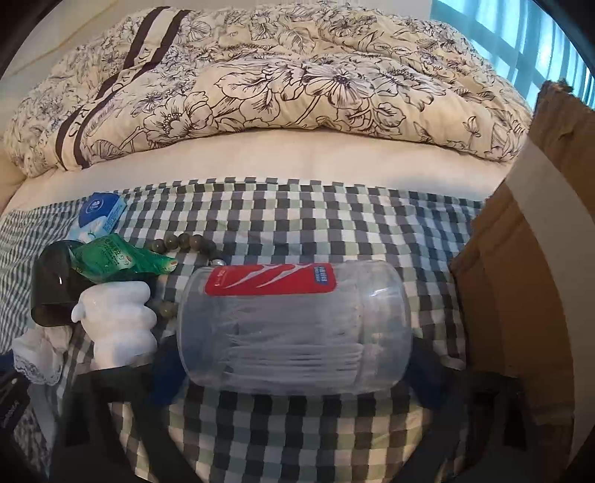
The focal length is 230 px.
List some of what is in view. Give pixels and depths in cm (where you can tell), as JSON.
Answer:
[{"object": "clear plastic jar", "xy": [294, 327]}, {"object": "checked cloth", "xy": [335, 223], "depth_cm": 16.3}, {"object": "green crinkled packet", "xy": [115, 258], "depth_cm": 10.6}, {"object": "dark glossy tapered cup", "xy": [56, 290]}]

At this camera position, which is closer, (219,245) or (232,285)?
(232,285)

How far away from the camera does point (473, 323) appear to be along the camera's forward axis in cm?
10.6

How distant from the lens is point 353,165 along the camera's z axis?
0.724ft

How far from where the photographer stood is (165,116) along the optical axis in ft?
0.753

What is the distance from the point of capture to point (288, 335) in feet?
0.250

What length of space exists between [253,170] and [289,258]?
11.3 cm

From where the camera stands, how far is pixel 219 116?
23.8 centimetres

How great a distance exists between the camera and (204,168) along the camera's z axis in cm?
22.1

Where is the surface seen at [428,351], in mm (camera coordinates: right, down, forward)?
(54, 42, 76)

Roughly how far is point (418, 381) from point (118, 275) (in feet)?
0.520

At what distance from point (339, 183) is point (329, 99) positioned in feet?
0.402

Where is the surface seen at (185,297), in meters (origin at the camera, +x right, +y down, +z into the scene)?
(-0.044, 0.019, 0.082)

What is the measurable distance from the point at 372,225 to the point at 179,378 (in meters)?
0.153

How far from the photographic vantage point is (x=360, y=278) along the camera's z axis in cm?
8.4

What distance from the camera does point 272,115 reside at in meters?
0.240

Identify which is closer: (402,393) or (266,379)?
(266,379)
